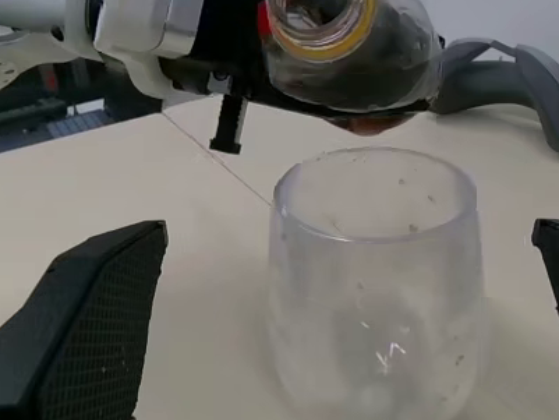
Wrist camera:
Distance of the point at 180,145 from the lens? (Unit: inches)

25.8 inches.

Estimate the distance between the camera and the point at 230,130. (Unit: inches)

9.6 inches.

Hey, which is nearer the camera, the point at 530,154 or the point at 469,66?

The point at 530,154.

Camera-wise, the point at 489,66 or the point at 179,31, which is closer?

The point at 179,31.

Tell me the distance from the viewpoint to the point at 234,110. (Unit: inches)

9.3 inches.

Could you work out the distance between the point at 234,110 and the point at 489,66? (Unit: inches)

19.6 inches.

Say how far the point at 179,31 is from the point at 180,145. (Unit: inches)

18.8 inches.

